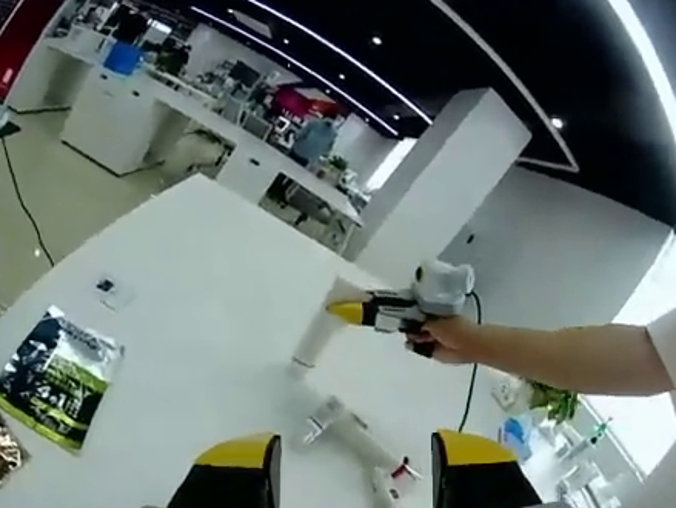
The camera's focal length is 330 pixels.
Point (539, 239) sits 2.8m from the camera.
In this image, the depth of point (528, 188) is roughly 3.3m.
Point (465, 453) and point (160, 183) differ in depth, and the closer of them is point (465, 453).
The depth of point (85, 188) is 1.7m.
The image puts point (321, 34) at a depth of 4.0m.
